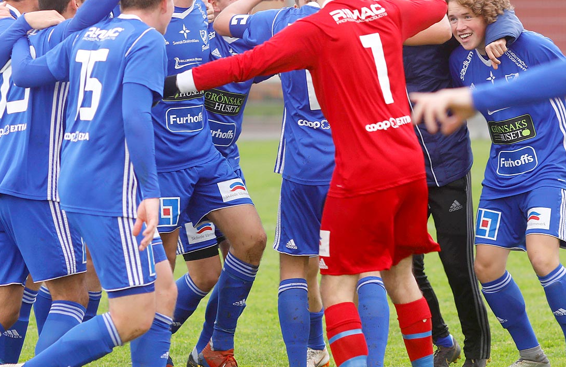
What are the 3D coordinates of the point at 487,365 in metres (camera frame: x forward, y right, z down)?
(11.34, 1.19, 1.06)

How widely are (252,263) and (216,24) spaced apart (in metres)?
1.33

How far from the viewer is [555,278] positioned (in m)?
10.4

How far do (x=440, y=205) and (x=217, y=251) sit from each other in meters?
1.32

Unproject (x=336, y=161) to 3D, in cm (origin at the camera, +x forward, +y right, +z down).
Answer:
(861, 24, -10)

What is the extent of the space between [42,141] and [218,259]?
250 centimetres

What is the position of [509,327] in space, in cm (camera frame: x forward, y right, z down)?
(1076, 125, 80)

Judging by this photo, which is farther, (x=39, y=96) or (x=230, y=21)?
(x=230, y=21)

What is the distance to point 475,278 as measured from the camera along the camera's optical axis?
1133 cm

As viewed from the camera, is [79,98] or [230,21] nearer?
[79,98]

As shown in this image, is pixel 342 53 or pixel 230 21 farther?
pixel 230 21

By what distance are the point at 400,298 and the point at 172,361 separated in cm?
312

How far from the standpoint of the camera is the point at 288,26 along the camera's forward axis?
8.52 metres

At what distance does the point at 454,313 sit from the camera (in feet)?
45.5

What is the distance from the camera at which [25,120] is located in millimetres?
8852

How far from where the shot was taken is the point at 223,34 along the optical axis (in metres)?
10.7

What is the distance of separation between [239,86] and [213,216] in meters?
1.25

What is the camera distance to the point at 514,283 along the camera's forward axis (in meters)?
10.6

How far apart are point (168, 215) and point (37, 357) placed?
188 centimetres

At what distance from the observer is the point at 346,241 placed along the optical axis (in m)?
8.55

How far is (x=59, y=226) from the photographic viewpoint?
877 centimetres
